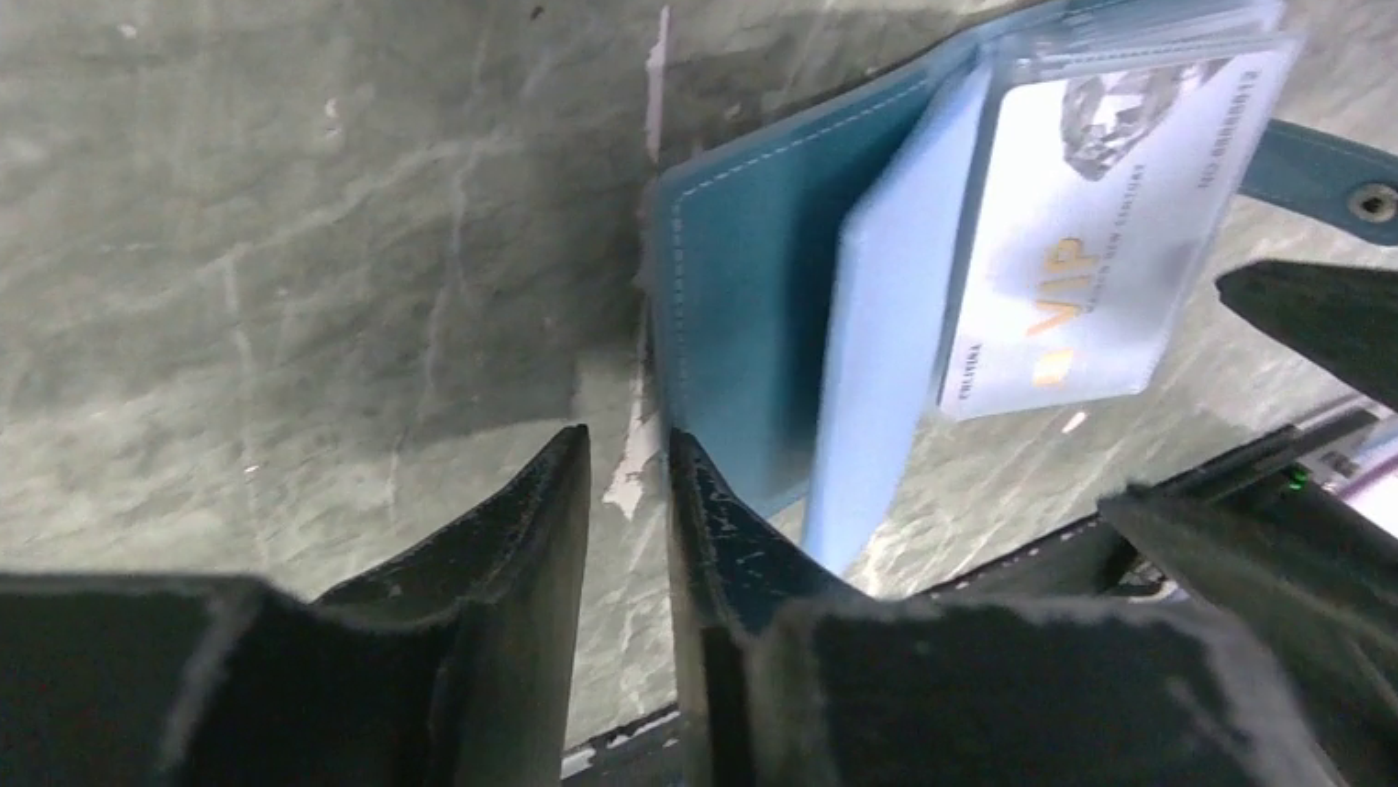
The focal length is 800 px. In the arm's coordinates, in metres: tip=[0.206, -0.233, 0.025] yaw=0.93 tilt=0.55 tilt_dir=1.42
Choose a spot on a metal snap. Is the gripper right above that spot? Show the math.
Metal snap: pixel (1378, 199)
Going straight down, the gripper lands at: (595, 399)
Gap right in the picture ≈ 0.182 m
Gap up in the picture ≈ 0.024 m
Picture right, in the arm's axes = (cos(yaw), sin(yaw)) = (cos(0.93), sin(0.93)) = (0.598, 0.802)
Picture up, in the arm's axes = (-sin(yaw), cos(yaw)) = (-0.802, 0.598)
Move = gap right × picture right + gap up × picture up = 0.182 × (0.598, 0.802) + 0.024 × (-0.802, 0.598) = (0.090, 0.160) m
Goal = tip + move = (0.206, -0.233) + (0.090, 0.160) = (0.296, -0.073) m
Distance to move = √(0.090² + 0.160²) = 0.184 m
Lined up (within 0.02 m)? 0.184 ≥ 0.02, so no
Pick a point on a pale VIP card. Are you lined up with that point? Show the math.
Pale VIP card: pixel (1123, 144)
Going straight down, the gripper lands at: (595, 399)
Gap right in the picture ≈ 0.104 m
Gap up in the picture ≈ 0.045 m
Picture right, in the arm's axes = (cos(yaw), sin(yaw)) = (cos(0.93), sin(0.93)) = (0.598, 0.802)
Picture up, in the arm's axes = (-sin(yaw), cos(yaw)) = (-0.802, 0.598)
Move = gap right × picture right + gap up × picture up = 0.104 × (0.598, 0.802) + 0.045 × (-0.802, 0.598) = (0.026, 0.110) m
Goal = tip + move = (0.206, -0.233) + (0.026, 0.110) = (0.232, -0.123) m
Distance to move = √(0.026² + 0.110²) = 0.113 m
Lined up (within 0.02 m)? 0.113 ≥ 0.02, so no
